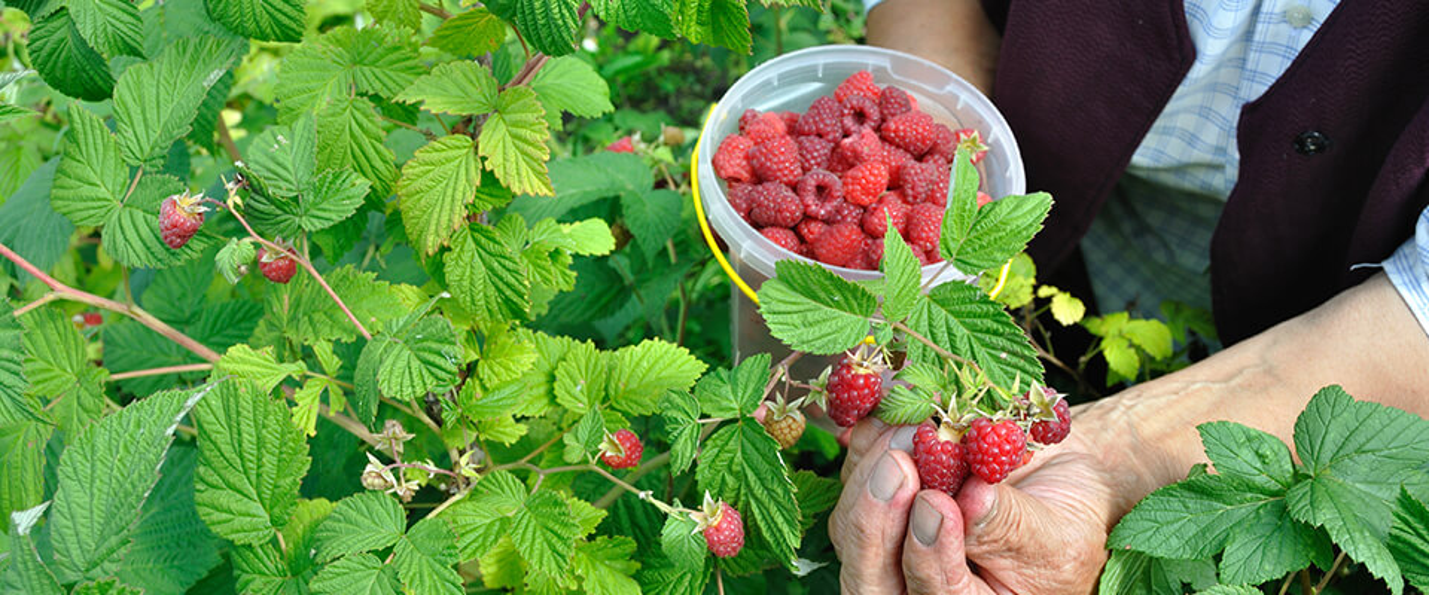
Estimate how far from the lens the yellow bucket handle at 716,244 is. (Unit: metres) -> 0.430 metres.
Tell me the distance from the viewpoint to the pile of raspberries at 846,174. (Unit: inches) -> 16.8 inches.
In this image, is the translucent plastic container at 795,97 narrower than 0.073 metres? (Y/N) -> N.
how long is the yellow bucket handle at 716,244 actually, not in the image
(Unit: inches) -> 4.8 inches.
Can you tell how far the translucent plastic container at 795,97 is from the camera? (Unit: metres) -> 0.496 metres.
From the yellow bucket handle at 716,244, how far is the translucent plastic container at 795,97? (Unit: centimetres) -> 10.2 centimetres.
